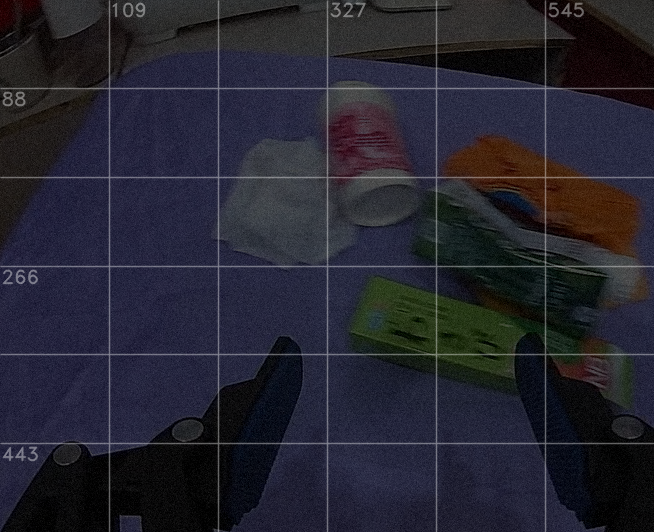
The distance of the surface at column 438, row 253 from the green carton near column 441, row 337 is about 5.2 cm.
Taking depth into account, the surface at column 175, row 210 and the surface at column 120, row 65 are 36.3 cm apart.
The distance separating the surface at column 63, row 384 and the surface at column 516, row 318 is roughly 28.1 cm.
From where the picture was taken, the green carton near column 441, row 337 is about 22.8 cm away.
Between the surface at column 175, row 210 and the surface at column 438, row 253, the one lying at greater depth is the surface at column 175, row 210.
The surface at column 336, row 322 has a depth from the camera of 26.6 cm.
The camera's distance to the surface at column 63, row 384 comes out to 24.2 cm.
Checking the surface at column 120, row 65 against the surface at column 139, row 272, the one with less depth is the surface at column 139, row 272.
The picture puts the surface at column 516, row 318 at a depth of 23.1 cm.
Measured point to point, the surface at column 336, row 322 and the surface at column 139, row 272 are 14.1 cm apart.
